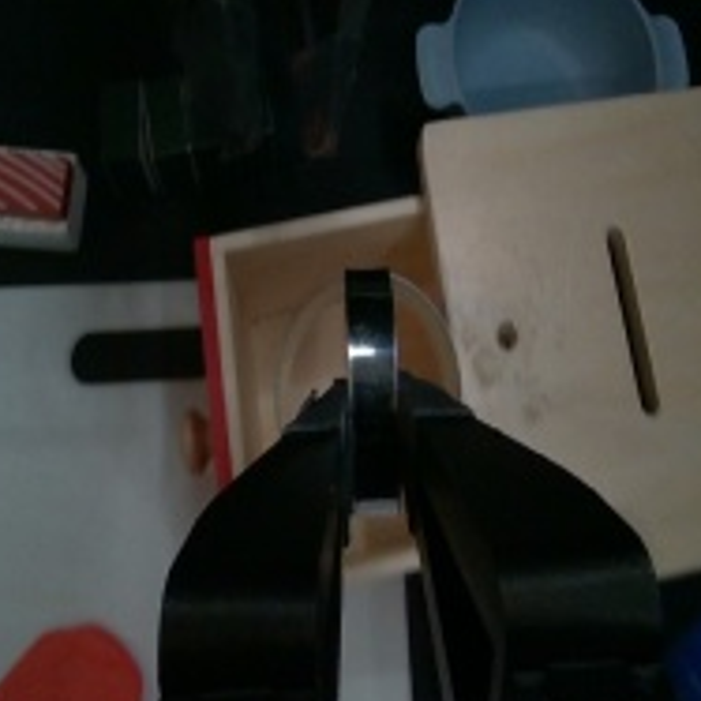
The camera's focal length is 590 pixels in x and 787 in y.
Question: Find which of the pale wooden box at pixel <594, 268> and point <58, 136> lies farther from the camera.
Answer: point <58, 136>

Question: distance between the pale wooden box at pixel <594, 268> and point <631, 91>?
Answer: roughly 15.0 cm

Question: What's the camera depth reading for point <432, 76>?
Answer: roughly 31.3 cm

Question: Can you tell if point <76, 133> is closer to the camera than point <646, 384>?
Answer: no

